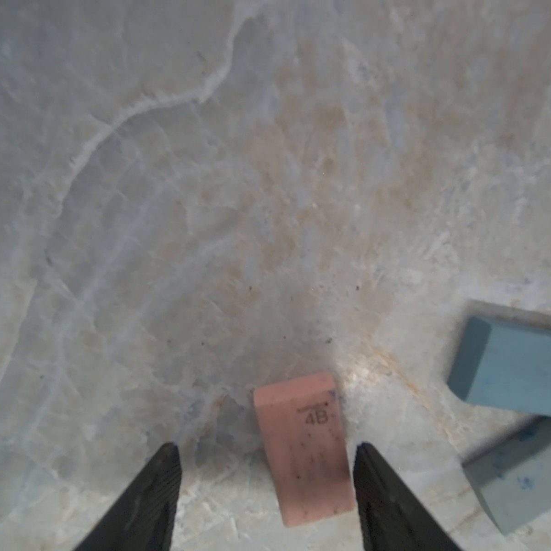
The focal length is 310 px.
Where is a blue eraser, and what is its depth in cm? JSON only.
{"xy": [521, 368], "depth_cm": 9.3}
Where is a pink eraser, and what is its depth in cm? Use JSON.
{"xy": [297, 406], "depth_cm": 9.1}
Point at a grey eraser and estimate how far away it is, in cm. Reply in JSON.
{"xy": [530, 473], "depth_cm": 10.3}
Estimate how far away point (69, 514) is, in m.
0.103
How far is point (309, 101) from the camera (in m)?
0.081
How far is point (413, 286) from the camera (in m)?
0.094
